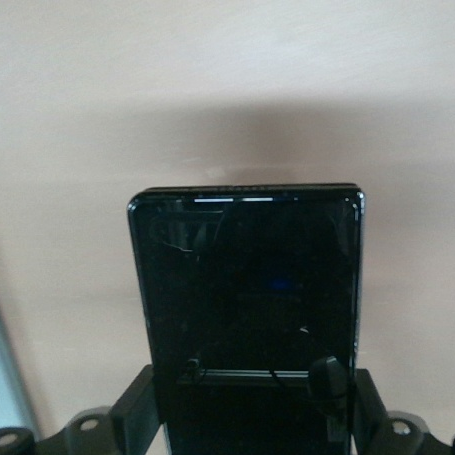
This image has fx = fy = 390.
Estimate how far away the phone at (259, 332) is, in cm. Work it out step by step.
Physical span: about 7.0 cm
Edges: (148, 332), (357, 332)
Span in the image = 357 - 148 = 209 px
Distance = focal length * physical span / span in the image = 390 * 7.0 / 209 = 13.1 cm
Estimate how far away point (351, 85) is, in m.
0.178
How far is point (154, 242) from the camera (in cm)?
12.0
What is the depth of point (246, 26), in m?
0.170
